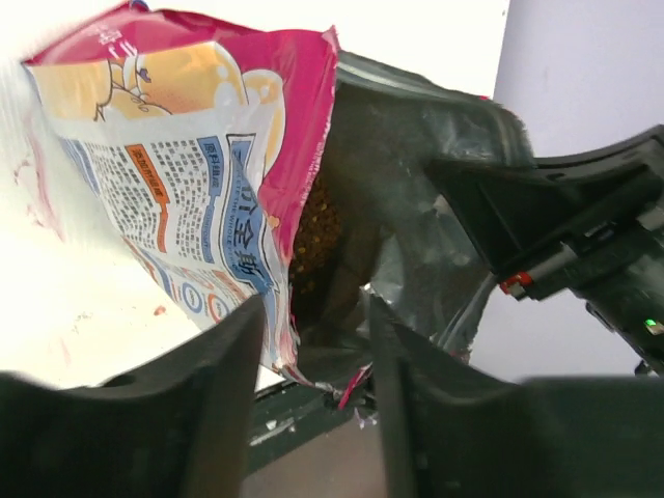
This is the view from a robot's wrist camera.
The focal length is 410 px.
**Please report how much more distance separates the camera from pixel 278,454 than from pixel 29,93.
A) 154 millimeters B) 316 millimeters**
B)

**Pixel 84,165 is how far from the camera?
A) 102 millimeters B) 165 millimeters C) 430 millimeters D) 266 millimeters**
D)

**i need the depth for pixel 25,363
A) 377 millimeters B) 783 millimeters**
A)

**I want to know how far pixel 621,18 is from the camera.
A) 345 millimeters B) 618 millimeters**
B)

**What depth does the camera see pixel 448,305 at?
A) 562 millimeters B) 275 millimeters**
B)

